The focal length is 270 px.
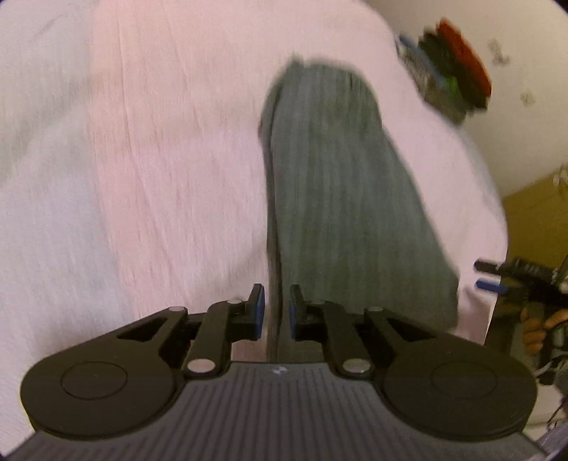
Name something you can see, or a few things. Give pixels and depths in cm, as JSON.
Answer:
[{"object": "grey garment", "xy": [340, 199], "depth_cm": 25.7}, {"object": "bedspread", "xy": [159, 160], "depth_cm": 19.6}]

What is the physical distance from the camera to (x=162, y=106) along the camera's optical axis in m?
0.212

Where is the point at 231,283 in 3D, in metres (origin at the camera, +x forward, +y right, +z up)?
(0.192, -0.036, -0.035)

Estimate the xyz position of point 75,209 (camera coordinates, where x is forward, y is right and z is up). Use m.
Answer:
(0.150, -0.146, 0.018)

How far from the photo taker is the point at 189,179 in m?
0.203

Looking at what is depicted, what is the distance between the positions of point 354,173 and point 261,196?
11.3 centimetres

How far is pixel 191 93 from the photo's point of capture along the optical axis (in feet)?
0.764

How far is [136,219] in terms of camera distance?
172 mm

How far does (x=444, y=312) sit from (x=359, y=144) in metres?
0.245

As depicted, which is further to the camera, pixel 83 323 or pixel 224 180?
pixel 224 180

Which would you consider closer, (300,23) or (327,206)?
(327,206)

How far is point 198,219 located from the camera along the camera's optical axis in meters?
0.196

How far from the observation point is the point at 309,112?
286 mm

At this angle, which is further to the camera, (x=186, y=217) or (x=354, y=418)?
(x=186, y=217)

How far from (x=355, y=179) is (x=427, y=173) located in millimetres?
234

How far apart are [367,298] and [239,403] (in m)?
0.210

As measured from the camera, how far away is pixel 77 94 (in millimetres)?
169

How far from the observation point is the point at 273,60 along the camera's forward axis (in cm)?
32.0
